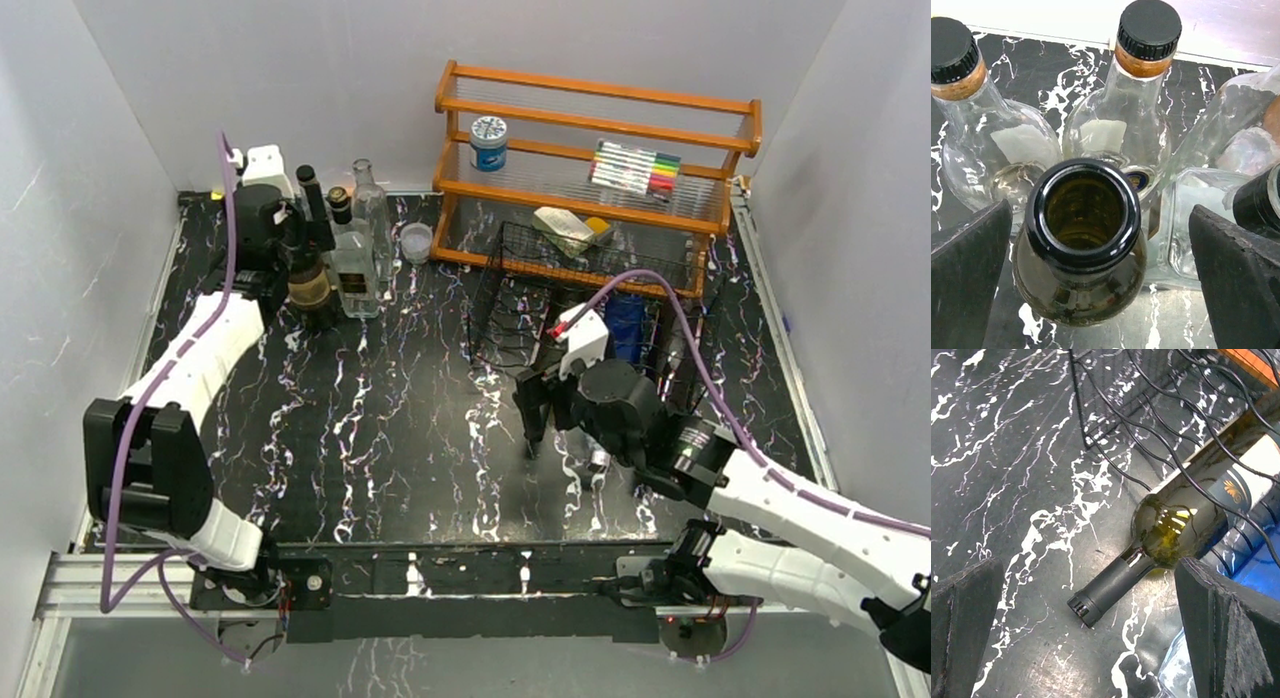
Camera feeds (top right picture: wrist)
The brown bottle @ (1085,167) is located 2 inches from the end effector's fingertips.
